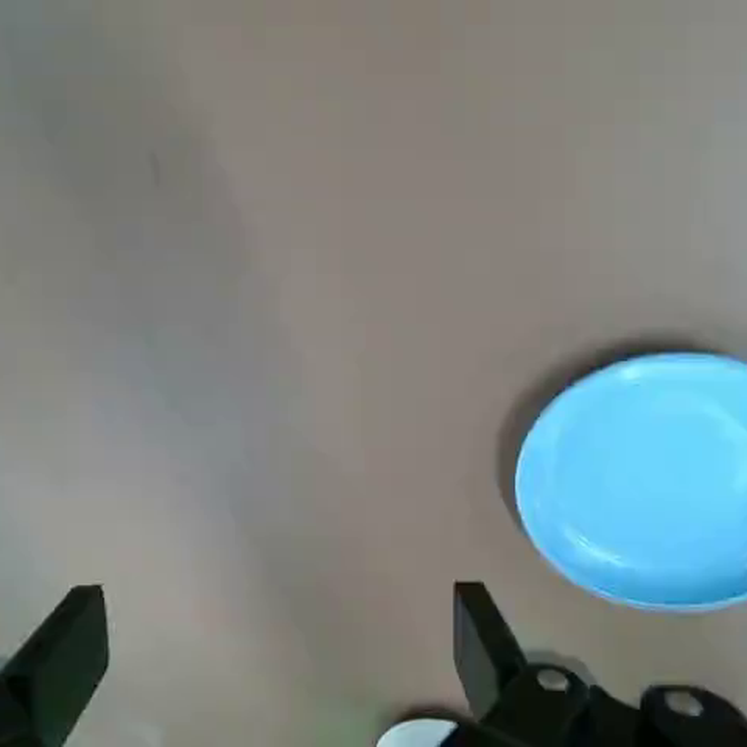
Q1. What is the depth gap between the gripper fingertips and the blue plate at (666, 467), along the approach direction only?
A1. About 265 millimeters, forward only.

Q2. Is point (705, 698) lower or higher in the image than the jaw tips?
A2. Point (705, 698) is lower in the image.

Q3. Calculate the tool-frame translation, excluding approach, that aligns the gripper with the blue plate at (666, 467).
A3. To center the blue plate at (666, 467) on the tool axis, the gripper moves 254 millimeters to the right and 41 millimeters down.

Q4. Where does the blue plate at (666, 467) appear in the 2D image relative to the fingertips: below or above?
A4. The blue plate at (666, 467) appears above the fingertips in the 2D image.

